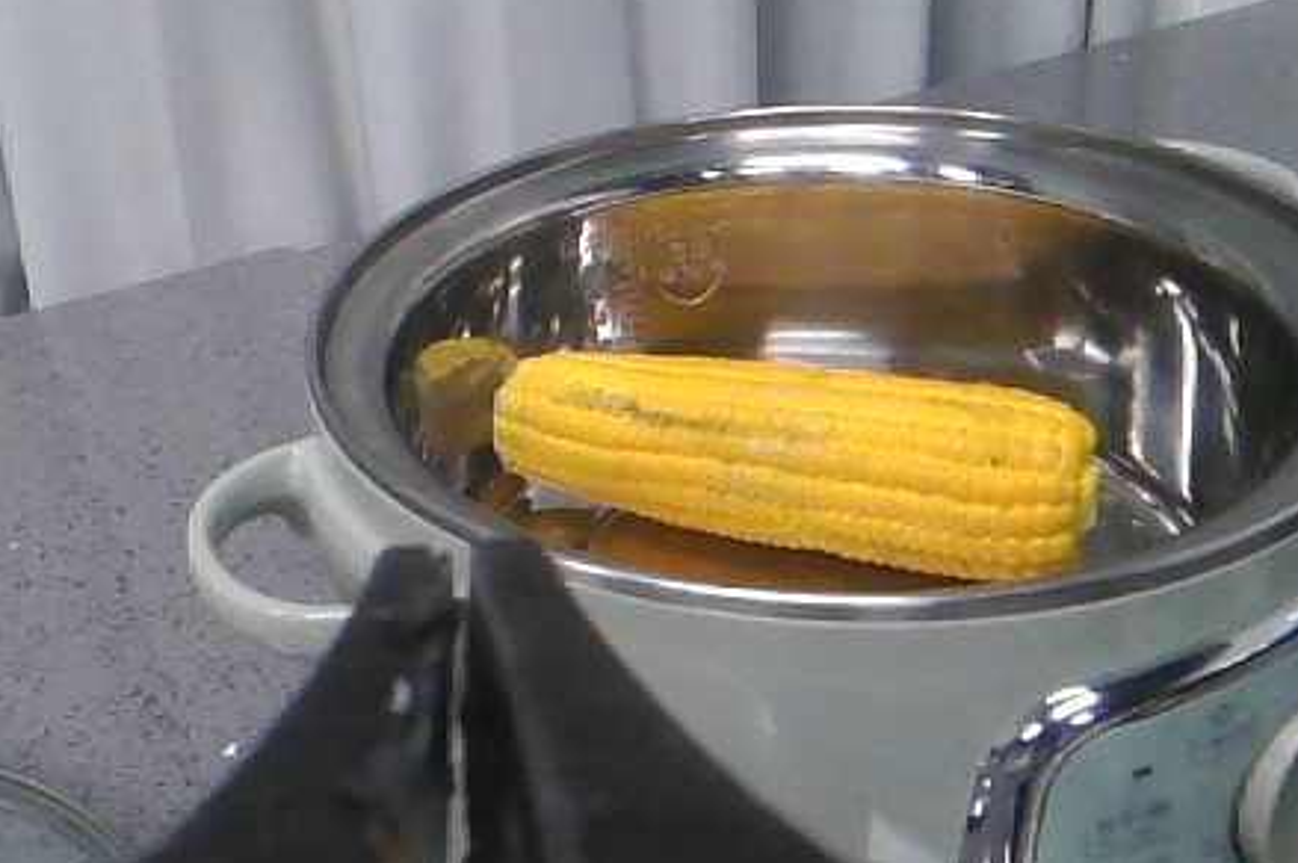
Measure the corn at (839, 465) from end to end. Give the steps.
Actual size: about 15.5 cm
Edges: (495, 428), (1094, 494)
Size in pixels = sqrt((1094 - 495)^2 + (494 - 428)^2) = 603 px
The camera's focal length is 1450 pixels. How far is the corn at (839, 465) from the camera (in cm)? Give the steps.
Depth = focal length * actual size / size in pixels = 1450 * 15.5 / 603 = 37.3 cm
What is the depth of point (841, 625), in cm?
24.4
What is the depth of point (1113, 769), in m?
0.25
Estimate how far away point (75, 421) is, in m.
0.61
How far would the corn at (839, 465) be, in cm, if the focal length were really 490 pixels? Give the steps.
Depth = focal length * actual size / size in pixels = 490 * 15.5 / 603 = 12.6 cm
